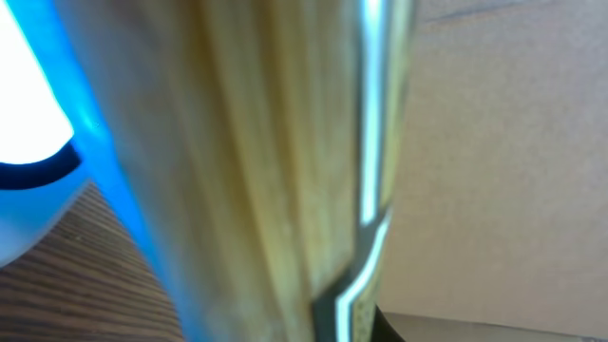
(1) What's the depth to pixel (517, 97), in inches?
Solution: 8.2 in
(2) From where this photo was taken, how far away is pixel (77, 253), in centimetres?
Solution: 14.4 cm
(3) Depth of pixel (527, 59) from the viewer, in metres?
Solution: 0.186 m
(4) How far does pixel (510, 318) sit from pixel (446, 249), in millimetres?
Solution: 301 mm
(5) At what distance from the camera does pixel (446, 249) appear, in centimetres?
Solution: 40.2 cm
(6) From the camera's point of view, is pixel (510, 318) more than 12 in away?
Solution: Yes
